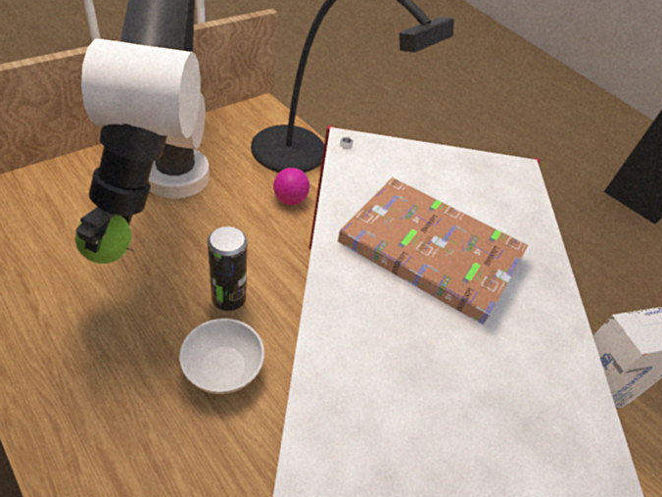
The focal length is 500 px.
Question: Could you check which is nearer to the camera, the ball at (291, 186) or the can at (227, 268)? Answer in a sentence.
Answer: Of the ball at (291, 186) and the can at (227, 268), the one in front from the camera's view is the can.

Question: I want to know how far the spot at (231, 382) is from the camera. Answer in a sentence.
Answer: The distance from the camera to the spot at (231, 382) is 668mm.

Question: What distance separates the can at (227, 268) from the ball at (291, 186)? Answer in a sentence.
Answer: The distance from the can at (227, 268) to the ball at (291, 186) is 256mm.

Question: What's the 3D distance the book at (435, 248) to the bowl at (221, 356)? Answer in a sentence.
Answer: Between the book at (435, 248) and the bowl at (221, 356), the distance is 344mm.

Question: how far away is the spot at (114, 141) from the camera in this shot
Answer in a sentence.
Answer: The spot at (114, 141) sits 542mm from the camera.

